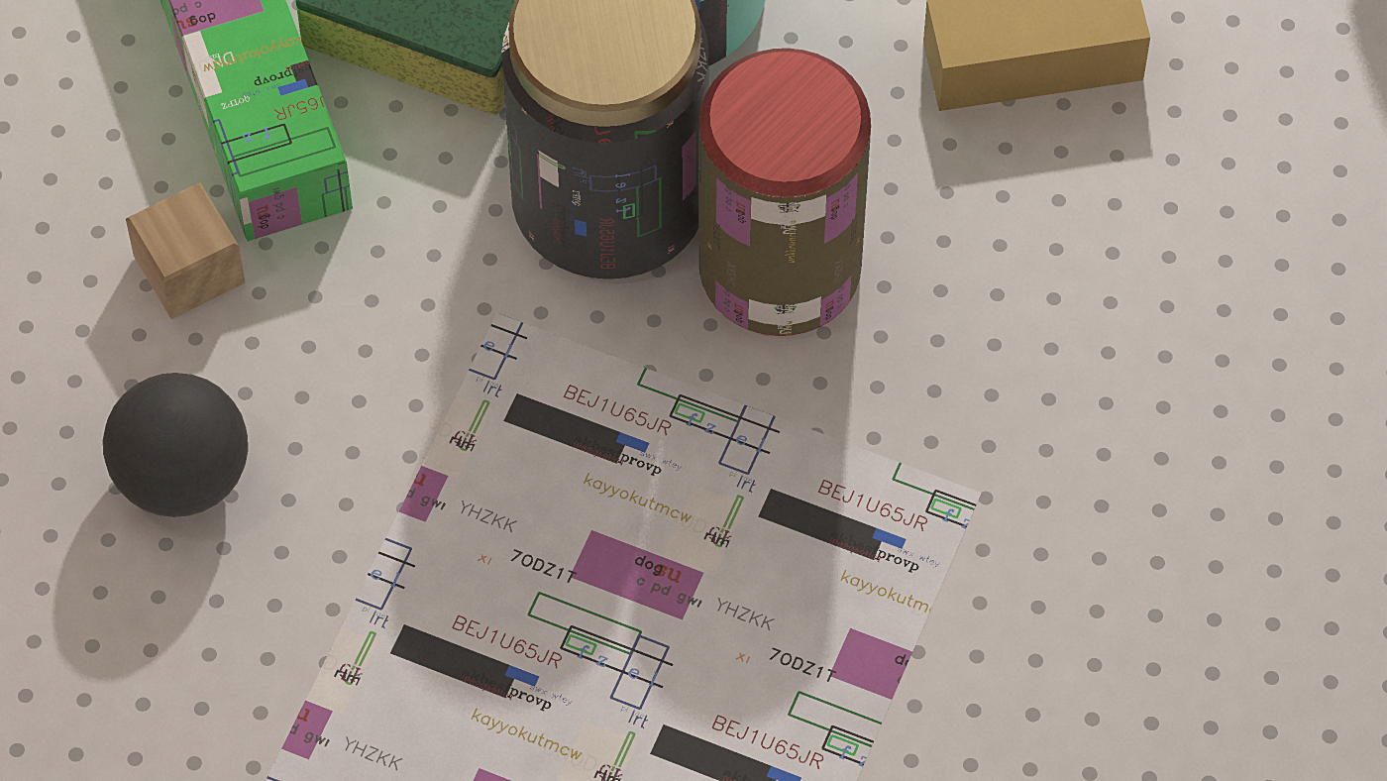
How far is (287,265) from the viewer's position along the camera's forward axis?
191.9cm

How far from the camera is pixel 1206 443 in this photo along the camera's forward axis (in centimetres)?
188.2

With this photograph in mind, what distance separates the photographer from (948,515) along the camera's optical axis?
1.87 metres

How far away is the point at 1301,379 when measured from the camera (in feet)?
6.22

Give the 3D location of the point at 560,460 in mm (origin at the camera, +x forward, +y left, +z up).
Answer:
(1878, 53, -28)

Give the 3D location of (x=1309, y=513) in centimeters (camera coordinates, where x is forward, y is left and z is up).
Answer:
(186.8, -24.4, -4.9)

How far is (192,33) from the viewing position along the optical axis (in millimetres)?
1923

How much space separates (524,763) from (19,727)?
196mm

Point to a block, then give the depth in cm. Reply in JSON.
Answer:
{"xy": [1031, 48], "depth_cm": 192.7}

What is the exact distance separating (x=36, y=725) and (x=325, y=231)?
0.24m

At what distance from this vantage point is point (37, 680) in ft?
6.02

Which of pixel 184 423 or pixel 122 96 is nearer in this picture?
pixel 184 423

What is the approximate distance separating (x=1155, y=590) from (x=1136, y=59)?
233 mm

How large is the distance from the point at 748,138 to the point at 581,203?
0.283 ft

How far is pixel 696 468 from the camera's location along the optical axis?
6.157 feet

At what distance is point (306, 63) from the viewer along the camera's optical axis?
6.287 ft

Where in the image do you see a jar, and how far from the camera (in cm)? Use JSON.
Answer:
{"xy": [605, 130], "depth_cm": 181.1}

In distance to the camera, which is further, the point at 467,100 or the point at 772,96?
the point at 467,100
